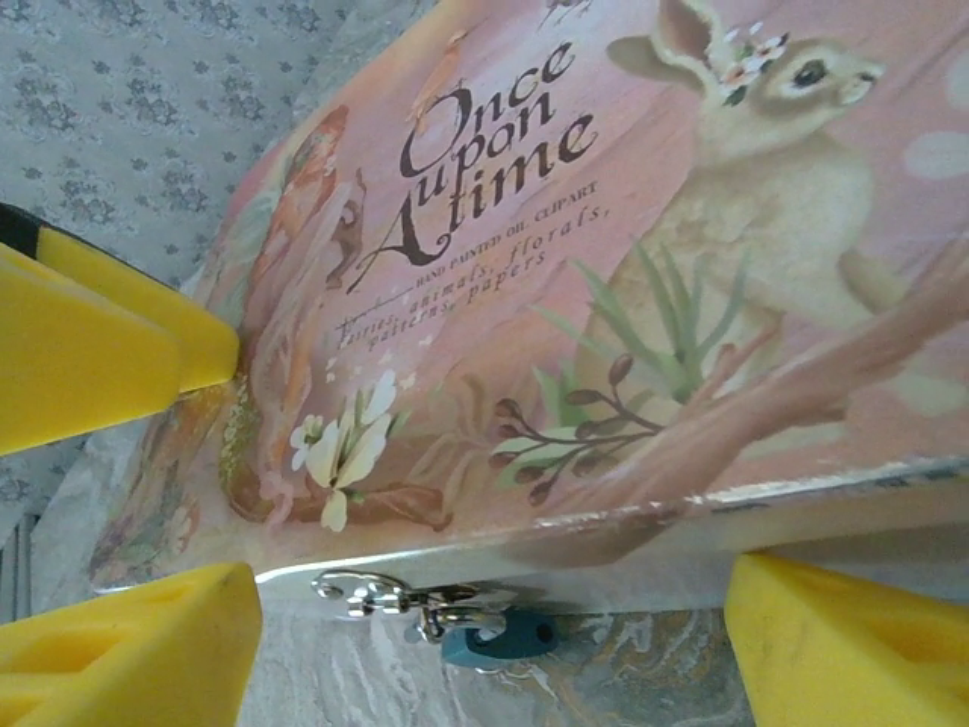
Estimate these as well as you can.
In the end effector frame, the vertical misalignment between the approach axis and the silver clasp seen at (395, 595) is 1.7 cm down.
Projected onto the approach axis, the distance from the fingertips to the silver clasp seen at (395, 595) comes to 1.4 cm.
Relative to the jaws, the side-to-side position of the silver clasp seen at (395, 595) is 1.8 cm to the left.
